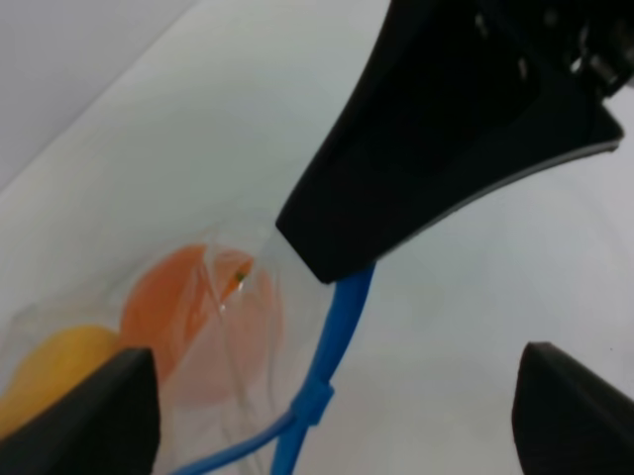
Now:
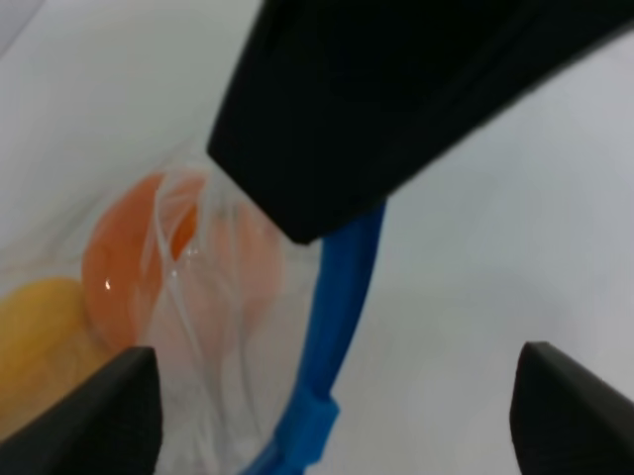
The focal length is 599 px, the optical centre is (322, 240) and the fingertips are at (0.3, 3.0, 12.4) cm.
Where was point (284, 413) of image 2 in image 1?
[299, 392]
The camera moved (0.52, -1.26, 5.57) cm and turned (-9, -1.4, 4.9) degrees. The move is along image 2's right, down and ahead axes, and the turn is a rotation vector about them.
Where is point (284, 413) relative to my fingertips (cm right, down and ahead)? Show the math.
In image 1: (299, 392)
Lens distortion: small
Corrected for the turn = (299, 392) rotated by (9, 1.4, -4.9) degrees = (323, 296)
Disparity in y = 296 - 413 = -117 px
Pixels from centre = 296 - 240 = 56 px
Depth = (focal length * move down - pixels from centre * move ahead) / disparity = (599 * (-1.26) - 56 * 5.57) / (-117) = (-754.74 - 311.92) / (-117) = -1066.66 / (-117) = 9.1 cm
Right of the camera = (x - centre x) * depth / focal length = (284 - 322) * 9.1 / 599 = -0.6 cm
Down from the camera = (y - centre y) * depth / focal length = (413 - 240) * 9.1 / 599 = 2.6 cm
Offset = (right, down, depth) - fingertips = (-0.6, 2.6, 9.1) - (0.3, 3.0, 12.4) = (-0.9, -0.4, -3.3) cm
Between the fingers? maybe
